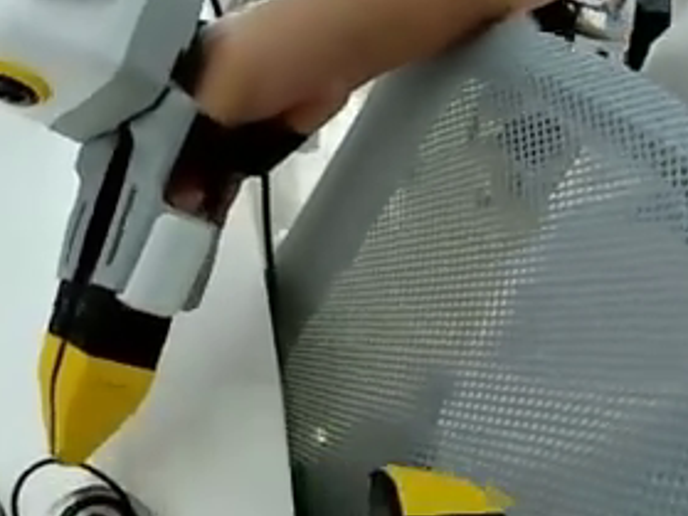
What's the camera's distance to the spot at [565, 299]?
18.6 cm
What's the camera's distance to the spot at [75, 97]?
15.1 cm
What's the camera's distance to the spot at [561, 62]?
20.8 cm
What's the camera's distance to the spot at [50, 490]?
17.7 cm
